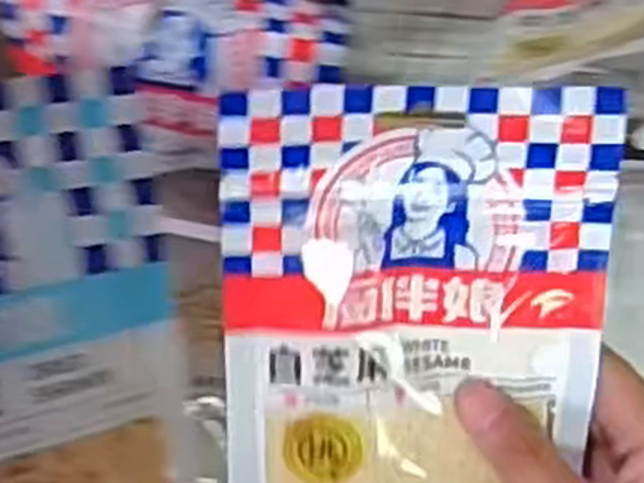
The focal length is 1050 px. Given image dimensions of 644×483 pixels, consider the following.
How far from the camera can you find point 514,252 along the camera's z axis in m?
0.356

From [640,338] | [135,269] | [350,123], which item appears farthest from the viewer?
[640,338]

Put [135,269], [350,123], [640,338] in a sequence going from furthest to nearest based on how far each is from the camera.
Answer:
[640,338] > [135,269] > [350,123]

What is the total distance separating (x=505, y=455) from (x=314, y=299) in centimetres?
8.4

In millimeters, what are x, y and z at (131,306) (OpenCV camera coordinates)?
(-68, 23, 372)

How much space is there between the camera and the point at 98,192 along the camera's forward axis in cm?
37.1

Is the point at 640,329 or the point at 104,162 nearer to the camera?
the point at 104,162

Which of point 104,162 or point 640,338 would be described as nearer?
point 104,162

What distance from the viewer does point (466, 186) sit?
0.350 m

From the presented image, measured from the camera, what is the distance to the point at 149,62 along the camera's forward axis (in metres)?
0.382

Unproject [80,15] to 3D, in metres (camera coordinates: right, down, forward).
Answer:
(-0.088, -0.082, 0.372)

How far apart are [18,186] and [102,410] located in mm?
83

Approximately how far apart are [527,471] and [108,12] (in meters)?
0.215

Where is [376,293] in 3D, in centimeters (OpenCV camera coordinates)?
(1.8, 1.7, 36.0)

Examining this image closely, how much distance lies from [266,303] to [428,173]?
69 mm

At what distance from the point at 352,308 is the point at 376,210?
3.5 cm

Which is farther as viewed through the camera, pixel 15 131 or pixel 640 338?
pixel 640 338

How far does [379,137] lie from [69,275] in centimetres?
11.6

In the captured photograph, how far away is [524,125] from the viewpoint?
13.42 inches

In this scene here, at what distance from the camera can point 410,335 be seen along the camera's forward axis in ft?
1.194

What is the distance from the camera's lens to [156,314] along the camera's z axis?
0.380m

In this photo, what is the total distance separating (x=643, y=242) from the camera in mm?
650

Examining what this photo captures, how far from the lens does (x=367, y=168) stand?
346 mm
